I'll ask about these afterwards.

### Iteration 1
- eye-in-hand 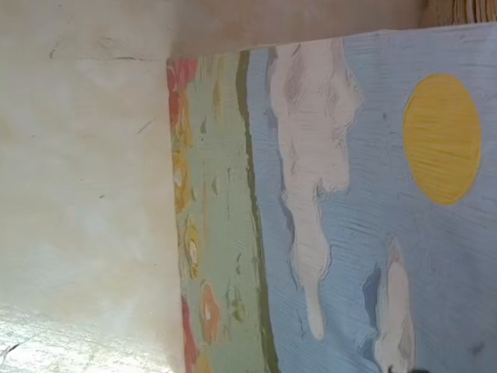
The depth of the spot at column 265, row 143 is 0.185 metres.
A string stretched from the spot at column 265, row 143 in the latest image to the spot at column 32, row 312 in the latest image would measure 0.193 metres.
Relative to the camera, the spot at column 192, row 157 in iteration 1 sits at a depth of 0.284 metres.

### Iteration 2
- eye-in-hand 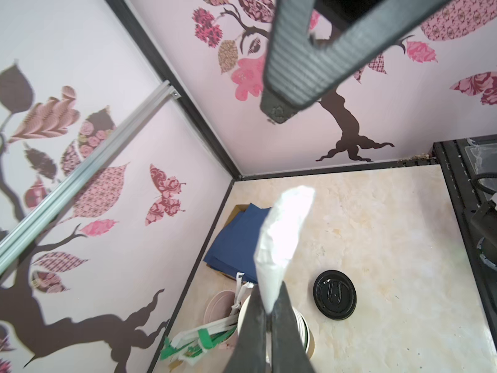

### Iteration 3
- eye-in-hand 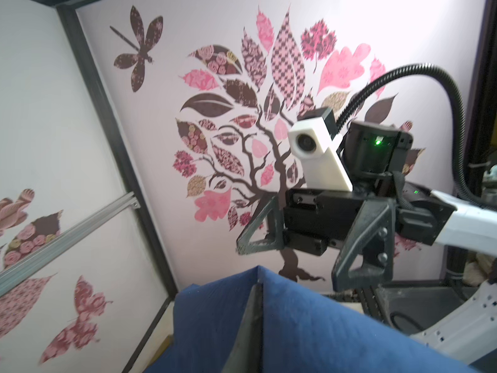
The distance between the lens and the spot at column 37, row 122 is 0.521 metres.
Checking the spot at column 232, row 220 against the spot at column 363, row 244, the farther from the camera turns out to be the spot at column 232, row 220.
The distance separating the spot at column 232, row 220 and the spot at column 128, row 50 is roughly 0.573 metres.

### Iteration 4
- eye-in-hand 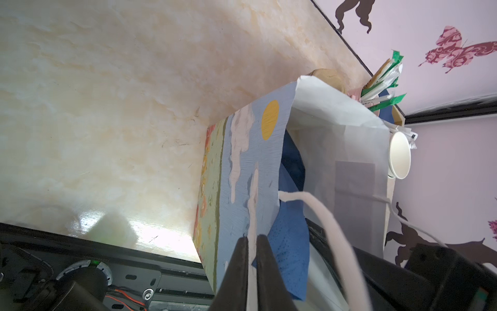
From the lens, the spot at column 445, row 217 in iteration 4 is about 0.633 metres away.
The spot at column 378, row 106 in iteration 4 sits 0.380 metres from the camera.
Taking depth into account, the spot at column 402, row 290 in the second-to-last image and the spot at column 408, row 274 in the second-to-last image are 0.059 metres apart.
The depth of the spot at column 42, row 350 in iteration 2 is 0.465 metres.
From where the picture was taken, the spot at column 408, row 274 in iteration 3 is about 0.696 metres away.
